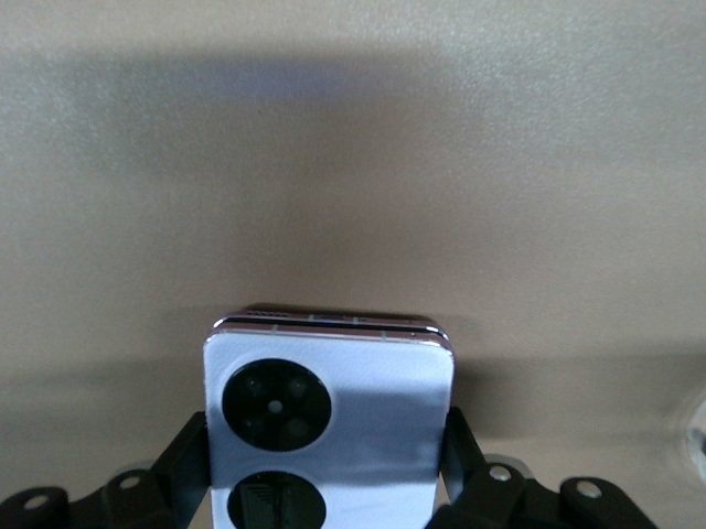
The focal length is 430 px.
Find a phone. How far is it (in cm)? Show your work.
Location: (327, 402)
Edge pixels: (206, 418), (445, 418)
Apparent size = 445 − 206 = 239 px
Actual size ≈ 7.2 cm
Depth = focal length × actual size / apparent size = 430 × 7.2 / 239 = 13.0 cm
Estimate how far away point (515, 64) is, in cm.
11.1
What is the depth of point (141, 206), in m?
0.13
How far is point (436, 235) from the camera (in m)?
0.13
